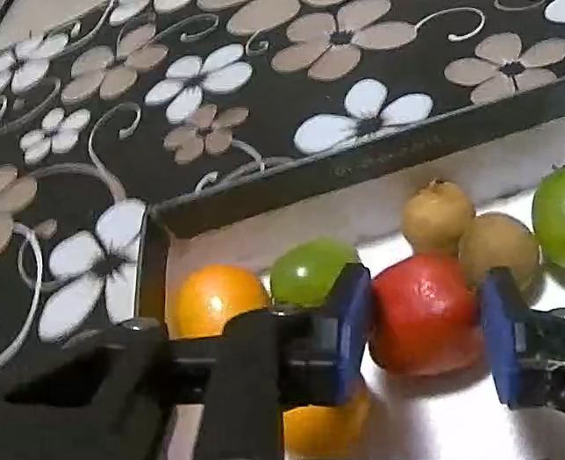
the spot at pixel <456, 215> camera range (centimetres)	19.6
depth to the spot at pixel <185, 219> (centimetres)	21.4
depth to the spot at pixel <318, 109> (centimetres)	29.1
viewer distance to the spot at pixel <196, 319> (centimetres)	19.1
camera range to the spot at pixel <506, 227> (centimetres)	18.4
the spot at pixel <186, 125> range from camera (centimetres)	31.3
the spot at pixel <484, 248> distance to camera (centimetres)	18.3
